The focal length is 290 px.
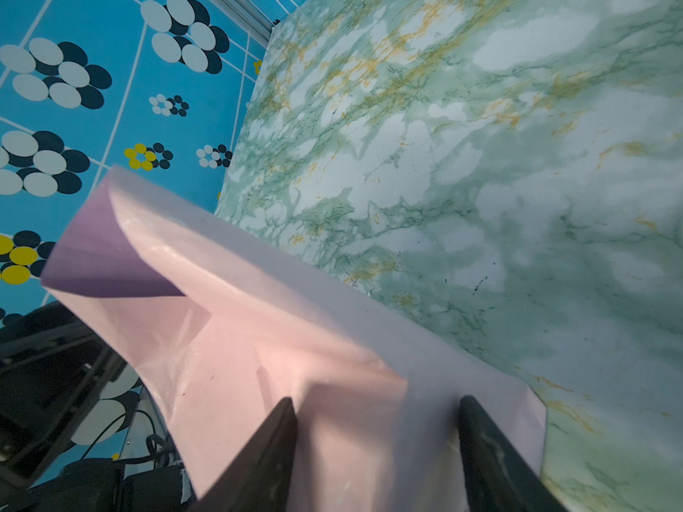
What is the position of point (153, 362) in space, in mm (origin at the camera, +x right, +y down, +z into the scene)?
(-87, 47, 149)

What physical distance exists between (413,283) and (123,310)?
175 mm

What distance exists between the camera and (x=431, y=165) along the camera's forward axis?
0.235 m

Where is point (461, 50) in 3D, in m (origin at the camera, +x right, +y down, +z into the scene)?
(0.107, -0.173, 0.239)

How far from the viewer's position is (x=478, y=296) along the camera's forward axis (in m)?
0.183

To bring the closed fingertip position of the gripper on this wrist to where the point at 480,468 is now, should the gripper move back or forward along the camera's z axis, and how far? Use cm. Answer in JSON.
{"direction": "back", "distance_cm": 2.7}

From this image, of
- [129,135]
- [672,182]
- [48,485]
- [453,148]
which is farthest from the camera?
[129,135]

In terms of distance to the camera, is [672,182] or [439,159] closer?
[672,182]

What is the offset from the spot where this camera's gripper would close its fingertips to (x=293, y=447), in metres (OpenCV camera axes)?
(-0.026, 0.009, 0.000)

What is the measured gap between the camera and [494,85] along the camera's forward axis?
0.207 meters

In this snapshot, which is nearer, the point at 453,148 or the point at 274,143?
the point at 453,148

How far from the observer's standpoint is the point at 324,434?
8.9 cm

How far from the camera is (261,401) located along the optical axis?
0.118 metres

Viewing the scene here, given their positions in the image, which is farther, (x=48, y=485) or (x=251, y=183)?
(x=251, y=183)

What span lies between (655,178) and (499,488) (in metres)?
0.170

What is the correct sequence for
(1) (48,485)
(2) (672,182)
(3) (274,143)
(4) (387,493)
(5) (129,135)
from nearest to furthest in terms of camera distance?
(4) (387,493), (2) (672,182), (1) (48,485), (3) (274,143), (5) (129,135)

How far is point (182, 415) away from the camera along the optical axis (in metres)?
0.145

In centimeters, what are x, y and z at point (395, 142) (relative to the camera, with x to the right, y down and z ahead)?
(5.5, -10.4, 27.3)

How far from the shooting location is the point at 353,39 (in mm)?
376

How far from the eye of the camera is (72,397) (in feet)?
0.557

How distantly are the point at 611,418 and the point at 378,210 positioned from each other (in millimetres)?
207

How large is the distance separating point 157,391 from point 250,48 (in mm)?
748

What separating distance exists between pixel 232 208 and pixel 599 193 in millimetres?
523

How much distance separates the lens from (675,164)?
12.3 cm

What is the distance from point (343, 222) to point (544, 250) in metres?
0.188

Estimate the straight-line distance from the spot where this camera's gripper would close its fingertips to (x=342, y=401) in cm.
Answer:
1.5

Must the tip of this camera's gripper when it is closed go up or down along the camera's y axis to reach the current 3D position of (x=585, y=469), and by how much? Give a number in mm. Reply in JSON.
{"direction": "down", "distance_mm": 50}
